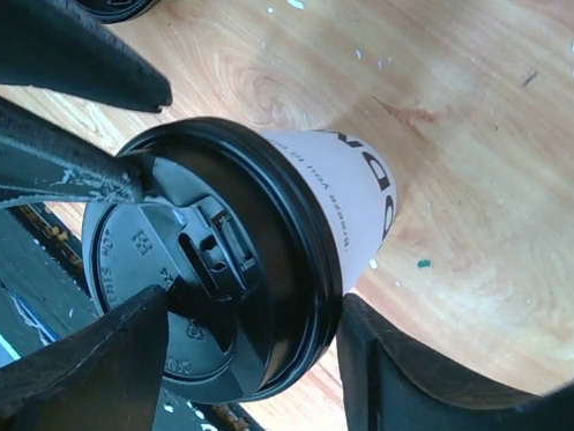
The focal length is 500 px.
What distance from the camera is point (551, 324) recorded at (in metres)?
0.211

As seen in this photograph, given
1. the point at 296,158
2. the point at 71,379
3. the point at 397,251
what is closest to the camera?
the point at 71,379

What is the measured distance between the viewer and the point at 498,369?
22.6cm

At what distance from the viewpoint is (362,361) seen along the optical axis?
101mm

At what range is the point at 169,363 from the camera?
15.1 centimetres

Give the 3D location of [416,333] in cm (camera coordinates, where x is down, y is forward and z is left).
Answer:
(5.7, 24.1, -6.3)

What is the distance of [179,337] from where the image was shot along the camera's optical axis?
0.482ft

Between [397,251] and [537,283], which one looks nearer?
[537,283]

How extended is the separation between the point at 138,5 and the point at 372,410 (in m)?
0.225

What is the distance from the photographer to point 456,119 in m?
0.209

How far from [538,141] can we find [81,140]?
0.549 feet

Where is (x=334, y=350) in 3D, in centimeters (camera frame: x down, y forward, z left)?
(7.3, 26.5, -2.5)

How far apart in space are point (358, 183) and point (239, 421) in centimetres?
21.4

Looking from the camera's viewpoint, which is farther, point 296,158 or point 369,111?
point 369,111

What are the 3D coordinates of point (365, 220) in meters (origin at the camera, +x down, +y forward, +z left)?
(0.002, 0.185, -0.029)

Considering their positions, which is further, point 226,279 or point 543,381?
point 543,381

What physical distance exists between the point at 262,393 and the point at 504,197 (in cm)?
12.9

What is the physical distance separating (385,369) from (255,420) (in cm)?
24.7

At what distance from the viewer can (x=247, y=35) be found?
0.245 meters

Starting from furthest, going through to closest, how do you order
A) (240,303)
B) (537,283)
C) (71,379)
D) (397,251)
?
(397,251), (537,283), (240,303), (71,379)

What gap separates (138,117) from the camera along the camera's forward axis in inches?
11.39

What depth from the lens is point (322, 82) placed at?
0.232 m

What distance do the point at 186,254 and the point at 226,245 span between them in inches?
0.53
